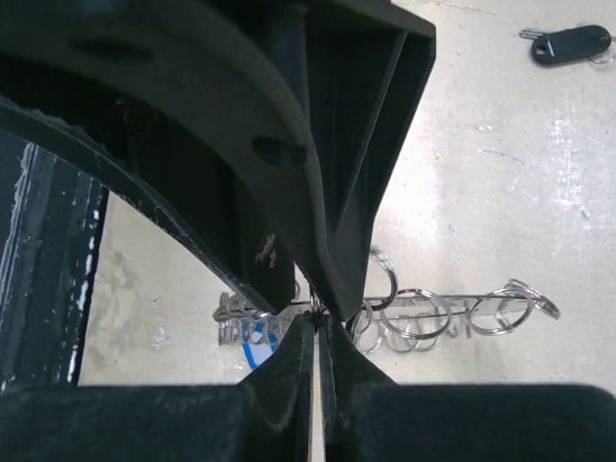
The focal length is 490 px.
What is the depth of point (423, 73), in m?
0.122
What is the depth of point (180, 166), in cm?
10.7
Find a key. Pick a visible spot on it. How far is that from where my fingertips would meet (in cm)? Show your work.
Where the fingertips would meet: pixel (317, 310), depth ≈ 14.8 cm
Key: pixel (571, 45), depth ≈ 31.3 cm
Forward = object depth − fingertip depth = 31.3 − 14.8 = 16.5 cm
Right of the fingertips ≈ 16.2 cm
Down from the fingertips ≈ -14.1 cm
Distance = √(forward² + right² + down²) = √(16.5² + 16.2² + (-14.1)²) = 27.1 cm
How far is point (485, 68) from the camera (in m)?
0.324
